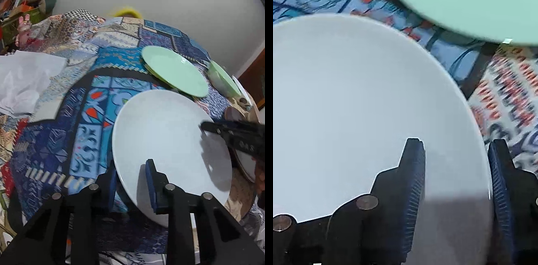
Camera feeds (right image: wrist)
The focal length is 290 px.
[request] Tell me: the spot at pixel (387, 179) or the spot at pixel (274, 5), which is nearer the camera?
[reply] spot at pixel (387, 179)
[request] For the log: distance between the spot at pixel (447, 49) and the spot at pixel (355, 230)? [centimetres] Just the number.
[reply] 10.7
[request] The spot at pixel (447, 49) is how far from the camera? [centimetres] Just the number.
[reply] 14.6
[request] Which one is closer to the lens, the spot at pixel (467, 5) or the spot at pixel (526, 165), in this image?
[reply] spot at pixel (526, 165)
